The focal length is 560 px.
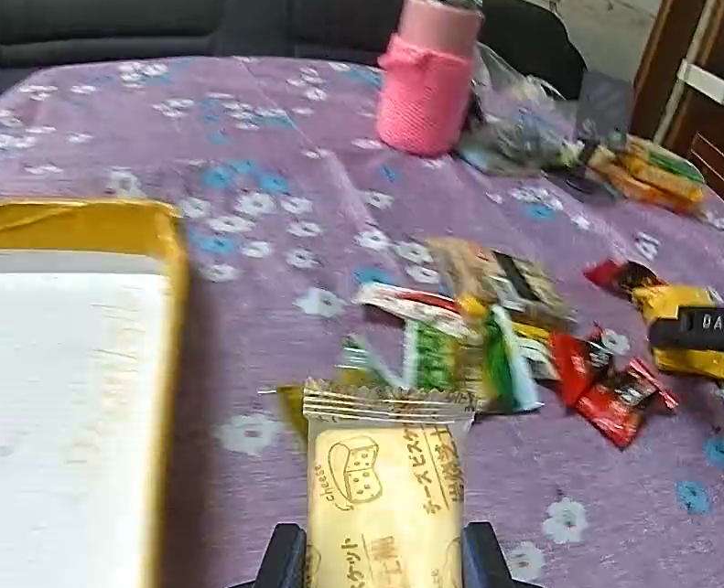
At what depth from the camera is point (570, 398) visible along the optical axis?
26.7cm

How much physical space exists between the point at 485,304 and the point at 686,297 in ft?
0.541

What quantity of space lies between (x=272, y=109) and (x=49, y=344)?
382 millimetres

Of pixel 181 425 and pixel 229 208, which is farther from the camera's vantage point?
pixel 229 208

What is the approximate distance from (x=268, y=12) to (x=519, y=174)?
1.091 metres

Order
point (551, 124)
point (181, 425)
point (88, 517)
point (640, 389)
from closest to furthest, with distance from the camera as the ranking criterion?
point (88, 517)
point (181, 425)
point (640, 389)
point (551, 124)

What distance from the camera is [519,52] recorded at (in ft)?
4.878

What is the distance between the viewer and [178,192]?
0.362 m

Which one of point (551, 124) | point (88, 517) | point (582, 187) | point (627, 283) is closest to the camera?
point (88, 517)

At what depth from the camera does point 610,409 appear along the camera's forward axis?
0.266 meters

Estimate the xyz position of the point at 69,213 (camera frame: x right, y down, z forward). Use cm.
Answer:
(-15.9, -4.9, 27.8)

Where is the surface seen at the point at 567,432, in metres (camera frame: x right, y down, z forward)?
(0.102, 0.066, 0.260)

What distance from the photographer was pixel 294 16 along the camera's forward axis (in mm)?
1345

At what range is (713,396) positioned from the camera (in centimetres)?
30.8

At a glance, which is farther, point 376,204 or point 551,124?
point 551,124

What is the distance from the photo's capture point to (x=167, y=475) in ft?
0.664

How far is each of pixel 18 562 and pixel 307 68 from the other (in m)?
0.629

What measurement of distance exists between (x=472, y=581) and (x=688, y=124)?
5.203 feet

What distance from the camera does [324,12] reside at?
136.2cm

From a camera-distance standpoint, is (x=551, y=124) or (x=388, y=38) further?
(x=388, y=38)

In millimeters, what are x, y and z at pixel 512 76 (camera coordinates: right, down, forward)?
(343, -526, 1237)

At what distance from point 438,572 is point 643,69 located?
1.813 metres

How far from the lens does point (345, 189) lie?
406 mm
